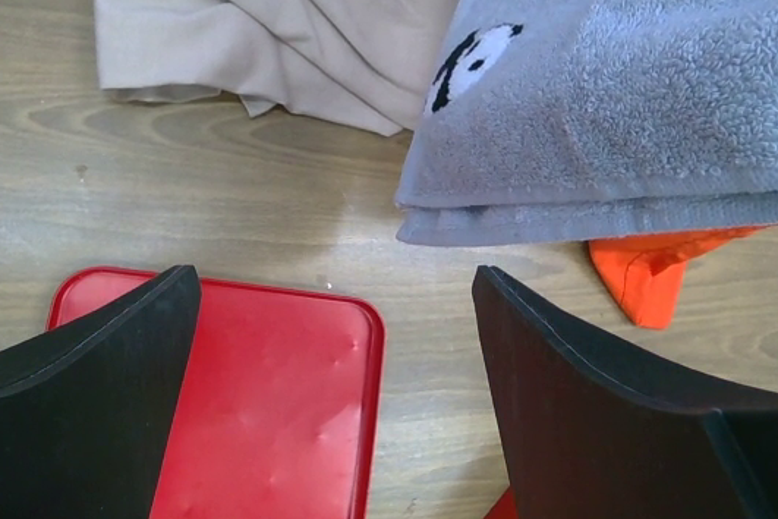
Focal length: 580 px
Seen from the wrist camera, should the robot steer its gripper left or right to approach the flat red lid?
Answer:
Left
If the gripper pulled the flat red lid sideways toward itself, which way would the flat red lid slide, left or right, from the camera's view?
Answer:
Right
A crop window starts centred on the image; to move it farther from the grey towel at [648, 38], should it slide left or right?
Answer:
Left
